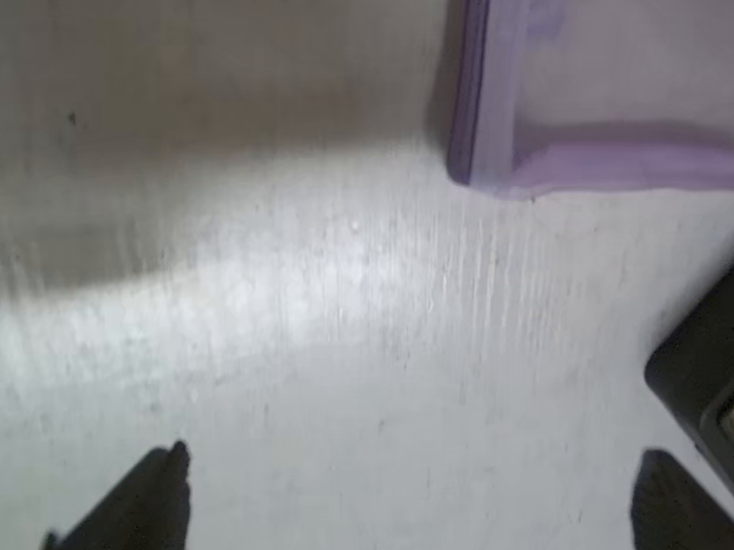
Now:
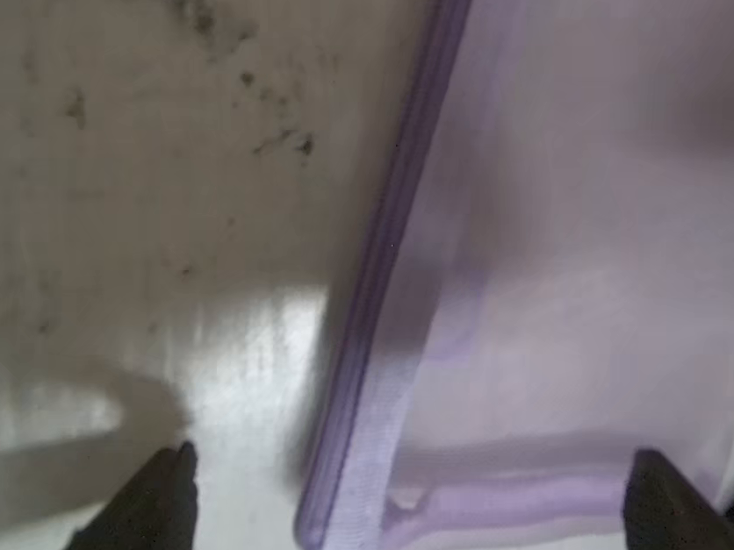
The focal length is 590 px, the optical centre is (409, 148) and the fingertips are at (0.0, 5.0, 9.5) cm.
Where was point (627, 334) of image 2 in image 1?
[690, 27]
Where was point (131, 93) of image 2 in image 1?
out of view
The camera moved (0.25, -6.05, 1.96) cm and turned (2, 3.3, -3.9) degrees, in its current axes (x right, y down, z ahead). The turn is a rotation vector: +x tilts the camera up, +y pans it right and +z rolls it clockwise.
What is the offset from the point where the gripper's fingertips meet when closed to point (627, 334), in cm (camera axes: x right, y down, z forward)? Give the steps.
In image 1: (690, 27)
Lens distortion: small
Without the rotation = (690, 27) rotated by (-2, -3.3, 3.9) degrees = (654, 69)
Disparity in y = 69 - 334 = -265 px
Pixels from centre = 69 - 148 = -79 px
Depth = (focal length · move down - pixels from centre · move ahead) / disparity = (590 · (-6.05) - (-79) · 1.96) / (-265) = (-3569.5 - (-154.84)) / (-265) = -3414.66 / (-265) = 12.9 cm
Right of the camera ≈ 4.8 cm
Down from the camera ≈ 3.8 cm
Offset = (right, down, depth) - fingertips = (4.8, 3.8, 12.9) - (0.0, 5.0, 9.5) = (4.8, -1.2, 3.4) cm
Between the fingers? no
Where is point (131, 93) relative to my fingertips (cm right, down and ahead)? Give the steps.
In image 1: out of view, so can't triangulate
Depth by eye ≈ 7.8 cm
Right of the camera = (x - centre x) · depth / focal length = (131 - 409) · 7.8 / 590 = -3.7 cm
Down from the camera = (y - centre y) · depth / focal length = (93 - 148) · 7.8 / 590 = -0.7 cm
Offset = (right, down, depth) - fingertips = (-3.7, -0.7, 7.8) - (0.0, 5.0, 9.5) = (-3.7, -5.7, -1.7) cm
Between the fingers? no
